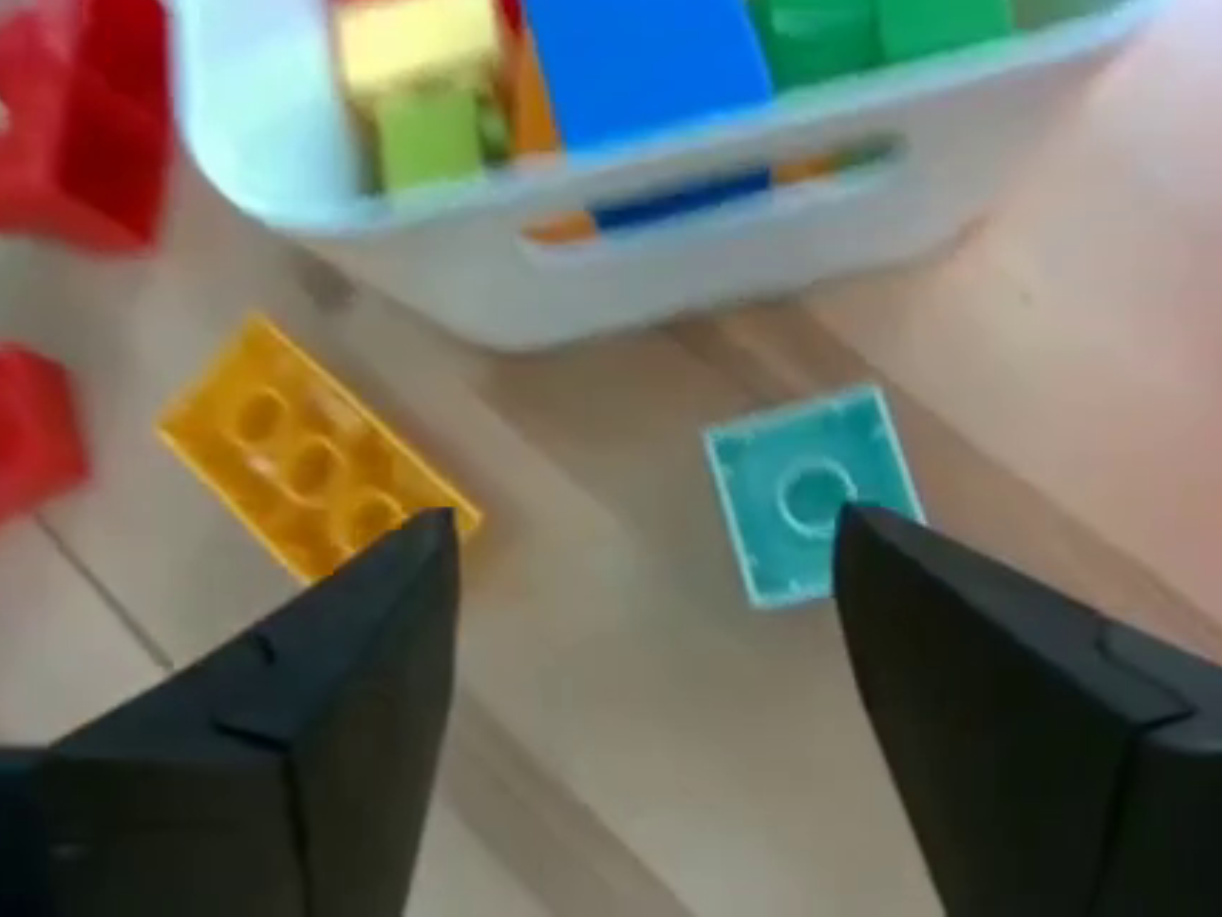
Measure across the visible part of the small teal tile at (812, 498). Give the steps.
True size ≈ 3.3 cm
Edge pixels: (727, 523), (908, 472)
Apparent size = √((908 - 727)² + (523 - 472)²) = 188 px
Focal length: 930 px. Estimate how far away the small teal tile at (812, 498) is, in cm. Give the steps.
Depth = focal length × true size / apparent size = 930 × 3.3 / 188 = 16.3 cm
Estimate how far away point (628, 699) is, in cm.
17.7
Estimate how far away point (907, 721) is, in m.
0.089
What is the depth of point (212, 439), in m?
0.183
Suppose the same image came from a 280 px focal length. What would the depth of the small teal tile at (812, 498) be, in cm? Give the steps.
Depth = focal length × true size / apparent size = 280 × 3.3 / 188 = 4.9 cm
